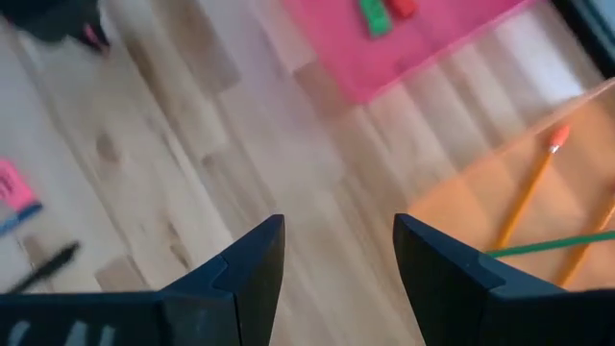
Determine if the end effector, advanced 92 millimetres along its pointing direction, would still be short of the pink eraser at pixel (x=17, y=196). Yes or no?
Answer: yes
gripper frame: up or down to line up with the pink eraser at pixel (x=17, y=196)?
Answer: down
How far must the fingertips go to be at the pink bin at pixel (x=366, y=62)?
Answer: ~252 millimetres
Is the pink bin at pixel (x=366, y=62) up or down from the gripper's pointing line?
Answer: up
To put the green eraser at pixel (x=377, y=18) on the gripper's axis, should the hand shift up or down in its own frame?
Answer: up
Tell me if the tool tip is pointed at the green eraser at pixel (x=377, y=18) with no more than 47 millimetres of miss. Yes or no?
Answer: no
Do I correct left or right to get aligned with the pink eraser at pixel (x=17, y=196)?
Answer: left
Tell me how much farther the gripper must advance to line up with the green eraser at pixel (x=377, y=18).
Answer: ~255 millimetres
